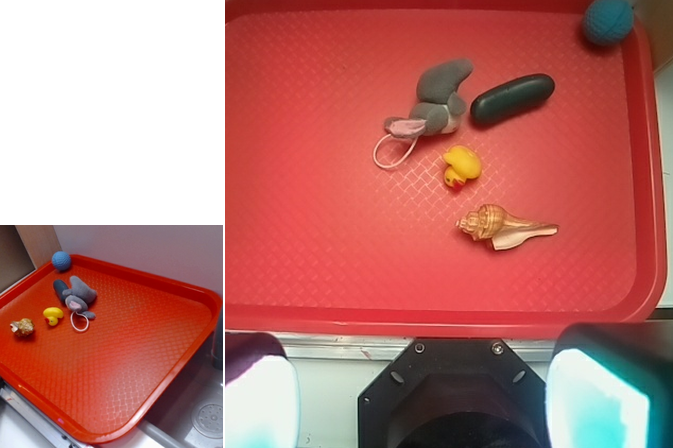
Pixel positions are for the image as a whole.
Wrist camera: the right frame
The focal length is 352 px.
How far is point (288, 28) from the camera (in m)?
0.342
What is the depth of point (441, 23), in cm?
33.2
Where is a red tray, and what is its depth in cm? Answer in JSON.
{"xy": [275, 183], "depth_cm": 32.8}
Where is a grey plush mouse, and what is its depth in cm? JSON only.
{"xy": [433, 106], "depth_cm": 29.1}
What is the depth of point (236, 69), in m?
0.342
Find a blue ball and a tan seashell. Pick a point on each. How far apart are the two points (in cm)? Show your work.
Blue ball: pixel (609, 18), depth ≈ 28.7 cm
Tan seashell: pixel (501, 226), depth ≈ 28.9 cm
Difference in the image plane ≈ 20.7 cm
Depth difference = 28.9 − 28.7 = 0.2 cm
Distance = √(difference in the image plane² + depth difference²) = √(20.7² + 0.2²) = 20.7 cm
